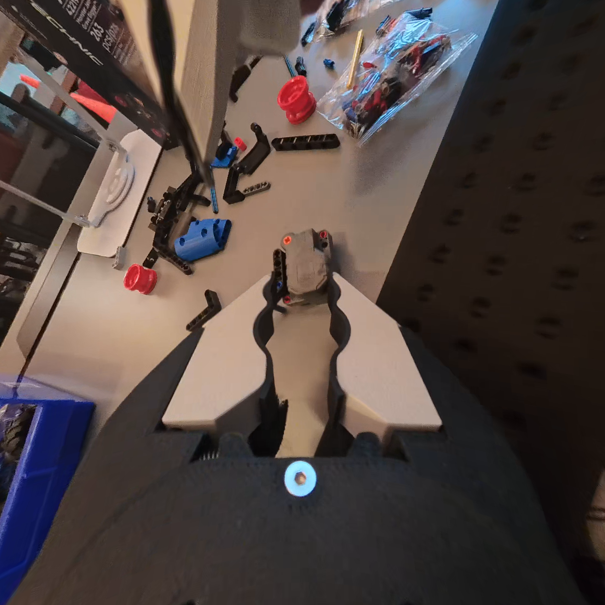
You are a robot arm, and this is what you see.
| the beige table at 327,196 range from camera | 8 in. |
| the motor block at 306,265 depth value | 6 in. |
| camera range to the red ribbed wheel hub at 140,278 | 11 in. |
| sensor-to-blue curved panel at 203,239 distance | 10 in. |
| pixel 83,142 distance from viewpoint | 43 in. |
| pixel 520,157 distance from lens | 5 in. |
